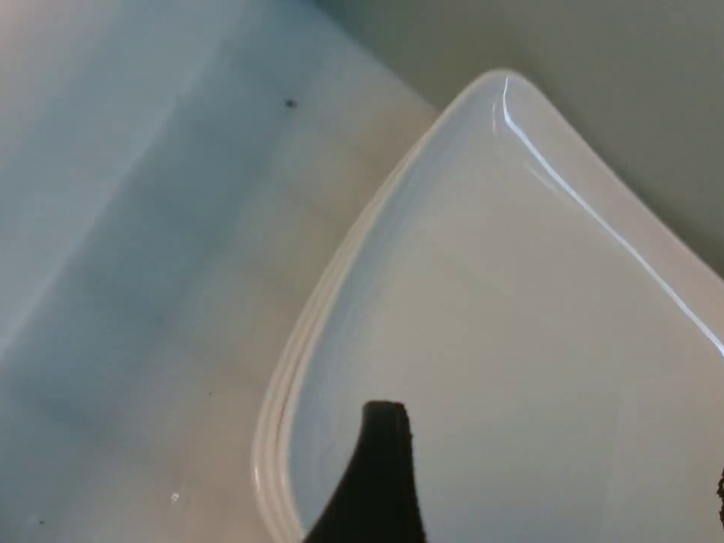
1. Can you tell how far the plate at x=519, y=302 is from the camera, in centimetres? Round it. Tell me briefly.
Close to 29 cm.
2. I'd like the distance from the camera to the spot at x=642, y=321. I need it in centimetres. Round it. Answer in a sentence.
The depth is 33 cm.
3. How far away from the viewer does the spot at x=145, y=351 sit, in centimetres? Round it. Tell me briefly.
23 cm.
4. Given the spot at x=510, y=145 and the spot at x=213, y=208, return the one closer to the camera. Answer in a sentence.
Pretty sure it's the spot at x=213, y=208.
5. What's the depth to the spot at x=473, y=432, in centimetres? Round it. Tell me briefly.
Maybe 26 cm.
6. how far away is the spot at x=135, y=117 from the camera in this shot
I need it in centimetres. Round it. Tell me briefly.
Estimated at 25 cm.
